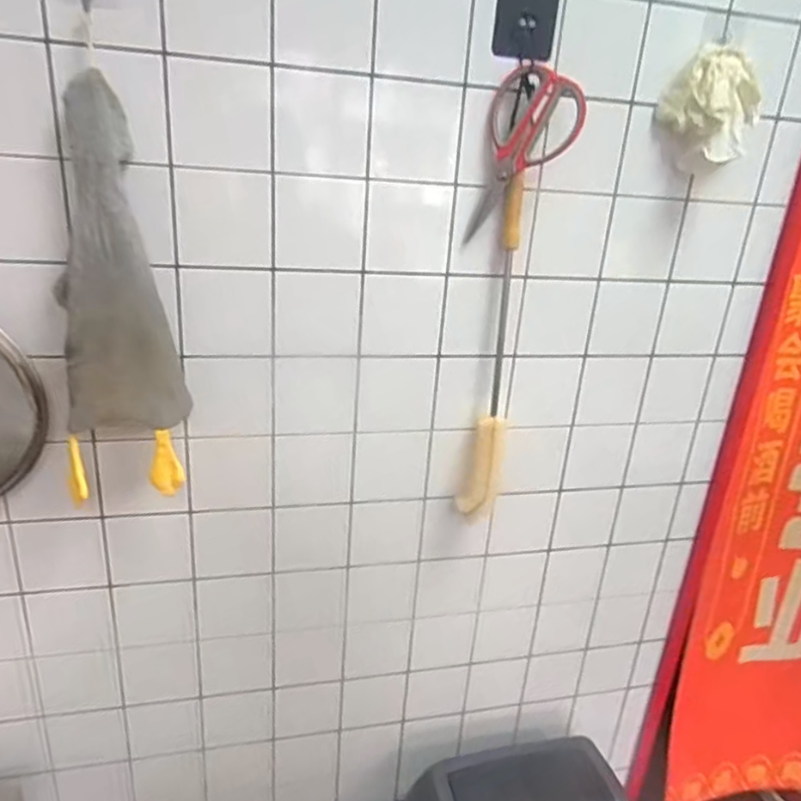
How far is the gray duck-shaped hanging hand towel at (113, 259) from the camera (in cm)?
63.1
